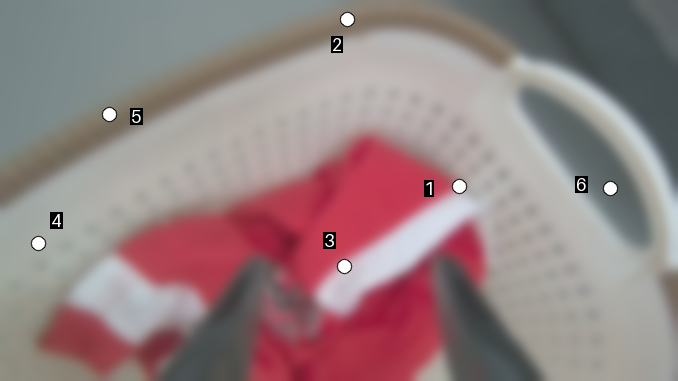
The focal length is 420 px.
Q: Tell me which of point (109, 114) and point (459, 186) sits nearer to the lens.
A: point (109, 114)
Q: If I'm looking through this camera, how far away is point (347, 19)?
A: 19.7 centimetres
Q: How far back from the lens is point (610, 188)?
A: 36.6 centimetres
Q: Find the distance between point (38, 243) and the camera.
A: 17.7 centimetres
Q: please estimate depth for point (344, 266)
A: 22.3 centimetres
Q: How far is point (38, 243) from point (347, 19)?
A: 16.8 centimetres
